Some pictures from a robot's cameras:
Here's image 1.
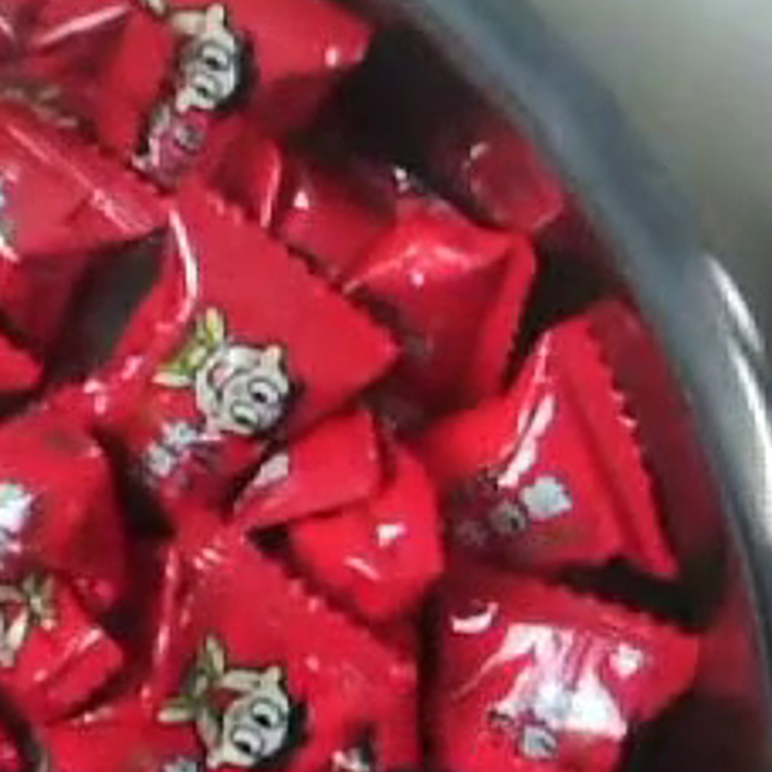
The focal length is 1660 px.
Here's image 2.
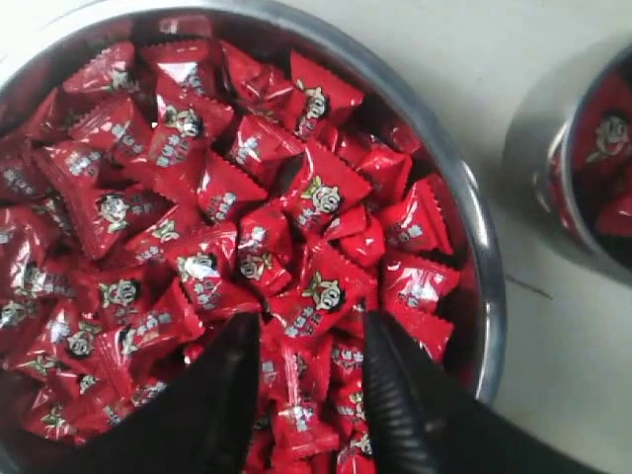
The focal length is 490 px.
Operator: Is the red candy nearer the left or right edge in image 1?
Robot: Right
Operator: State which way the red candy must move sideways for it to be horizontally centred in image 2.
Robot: Left
